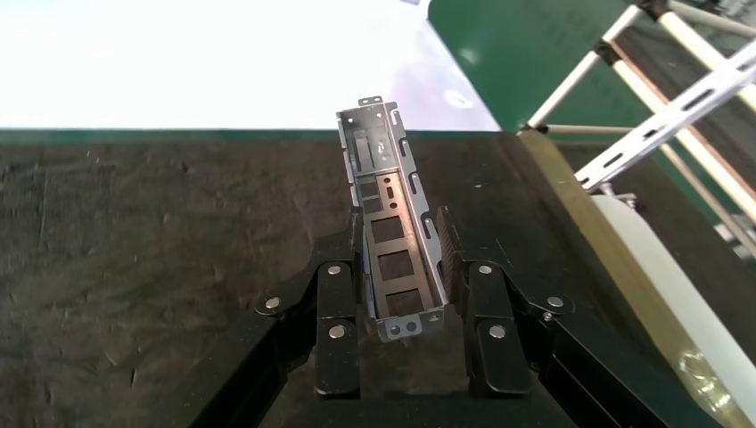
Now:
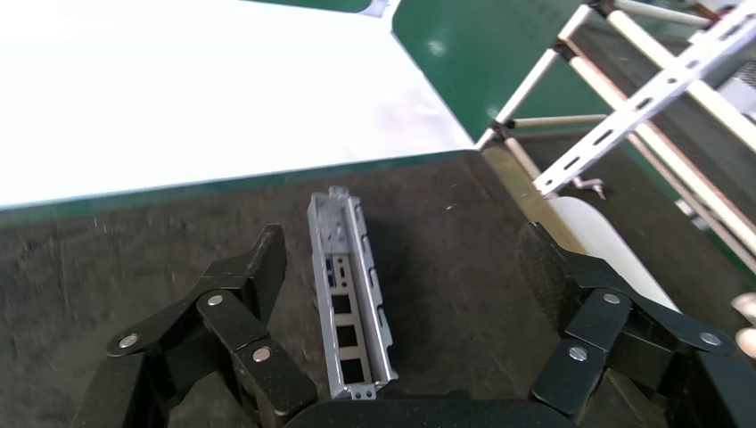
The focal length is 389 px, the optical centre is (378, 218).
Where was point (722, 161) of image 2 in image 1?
out of view
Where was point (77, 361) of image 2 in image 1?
[44, 296]
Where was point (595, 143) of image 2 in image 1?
[639, 139]
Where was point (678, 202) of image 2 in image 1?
[718, 227]
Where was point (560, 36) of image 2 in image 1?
[604, 38]
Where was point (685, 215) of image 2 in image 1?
[724, 241]
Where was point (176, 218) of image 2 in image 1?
[176, 160]
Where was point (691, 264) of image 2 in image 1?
[728, 293]
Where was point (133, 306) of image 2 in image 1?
[116, 244]
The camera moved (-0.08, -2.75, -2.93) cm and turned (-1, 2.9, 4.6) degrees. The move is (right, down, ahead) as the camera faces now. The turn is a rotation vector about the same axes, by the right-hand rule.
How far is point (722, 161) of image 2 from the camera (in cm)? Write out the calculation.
In image 1: out of view, so can't triangulate
Estimated depth ≈ 77.7 cm
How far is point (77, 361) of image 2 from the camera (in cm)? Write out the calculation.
In image 1: (44, 296)
Lens distortion: small
With the camera's turn undone = (44, 296) rotated by (1, -2.9, -4.6) degrees = (17, 321)
Disparity in x = 17 - 77 = -60 px
Pixels from centre = 17 - 378 = -361 px
Depth = (focal length × move right - pixels from centre × move ahead) / disparity = (389 × (-0.08) - (-361) × (-2.93)) / (-60) = (-31.12 - 1057.73) / (-60) = -1088.85 / (-60) = 18.1 cm
